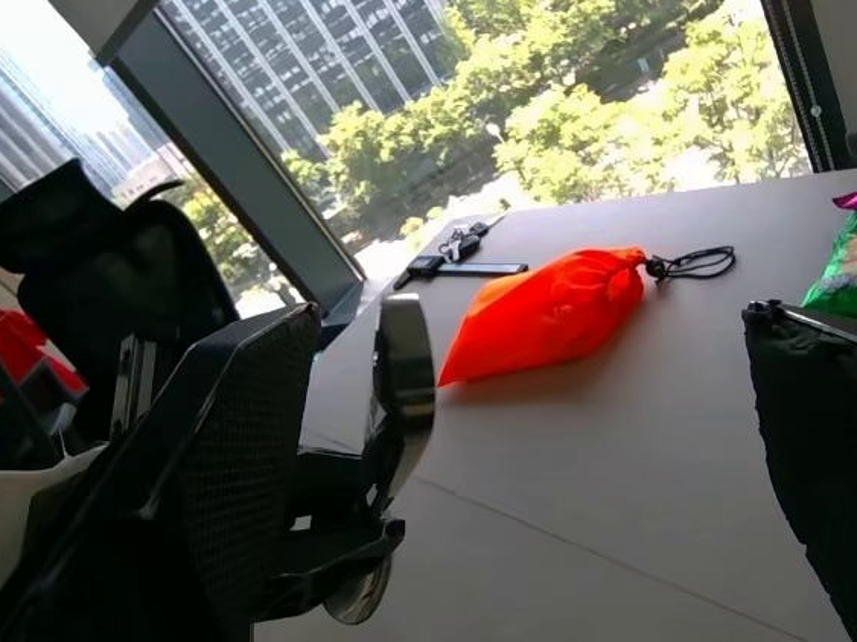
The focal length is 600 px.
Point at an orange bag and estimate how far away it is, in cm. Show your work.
Pixel: (545, 315)
Edges: (452, 346), (642, 283)
Size in pixels = sqrt((642 - 452)**2 + (346 - 283)**2) = 200 px
Real size ~ 17.8 cm
Depth = focal length * real size / size in pixels = 600 * 17.8 / 200 = 53.4 cm
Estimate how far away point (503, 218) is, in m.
0.831
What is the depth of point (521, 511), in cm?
41.0
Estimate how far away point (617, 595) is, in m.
0.329
